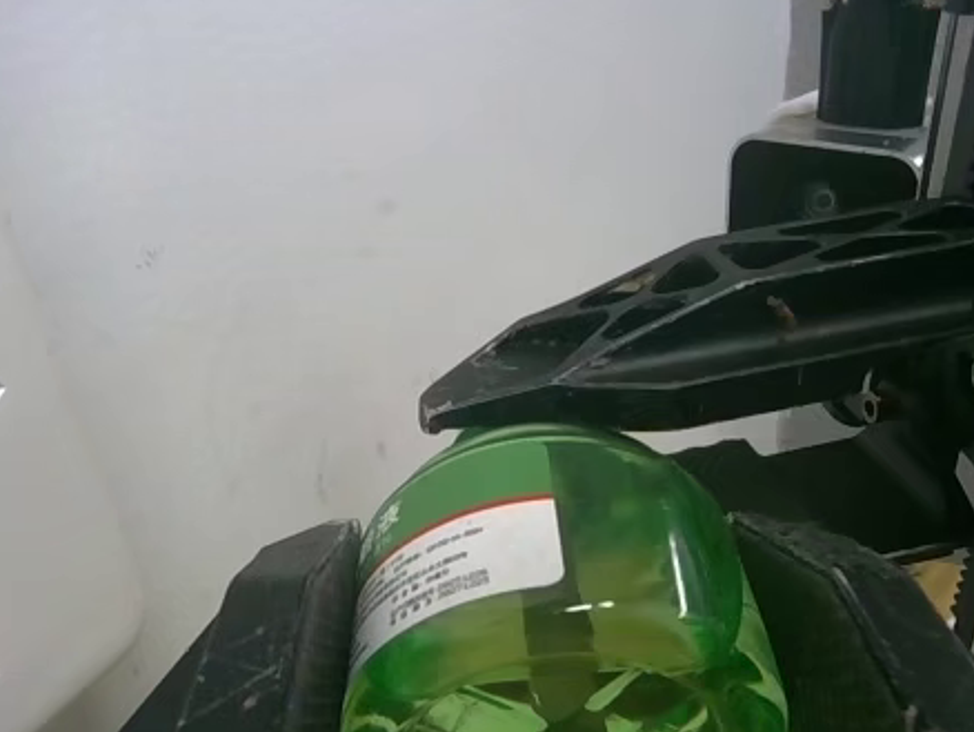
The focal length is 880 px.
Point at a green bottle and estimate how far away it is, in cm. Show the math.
Position in the image: (559, 706)
Endpoints: (354, 645), (763, 645)
Apparent size = 763 − 354 = 409 px
Real size ≈ 3.6 cm
Depth = focal length × real size ÷ apparent size = 880 × 3.6 ÷ 409 = 7.7 cm
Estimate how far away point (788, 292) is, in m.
0.099
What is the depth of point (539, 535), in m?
0.077
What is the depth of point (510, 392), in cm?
9.2
